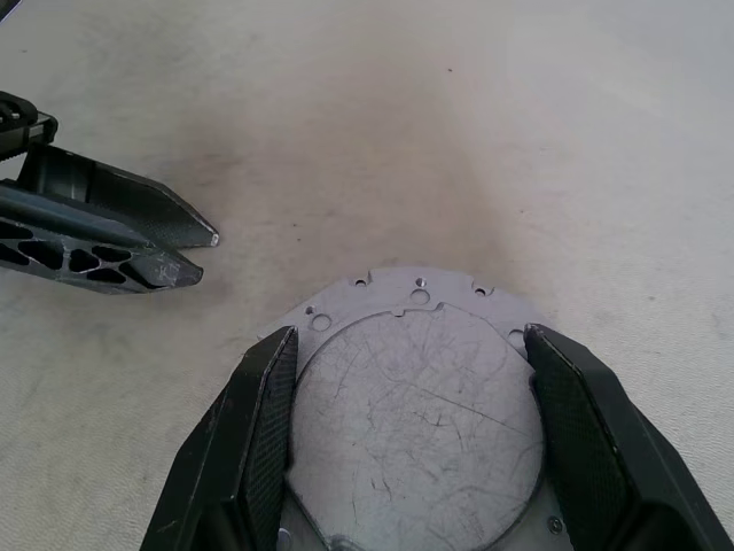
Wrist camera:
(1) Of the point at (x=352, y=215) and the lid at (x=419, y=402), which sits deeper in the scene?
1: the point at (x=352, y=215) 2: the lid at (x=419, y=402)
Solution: 1
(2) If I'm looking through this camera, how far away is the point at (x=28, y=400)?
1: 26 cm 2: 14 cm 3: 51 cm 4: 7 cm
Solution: 2
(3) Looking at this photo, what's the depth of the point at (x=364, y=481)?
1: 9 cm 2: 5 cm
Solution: 1
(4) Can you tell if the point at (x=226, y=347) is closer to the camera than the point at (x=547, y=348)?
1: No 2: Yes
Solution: 1
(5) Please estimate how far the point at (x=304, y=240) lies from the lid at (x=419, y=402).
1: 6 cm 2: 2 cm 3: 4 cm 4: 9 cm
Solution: 4
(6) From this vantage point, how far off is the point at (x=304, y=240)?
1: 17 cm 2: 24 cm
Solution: 1
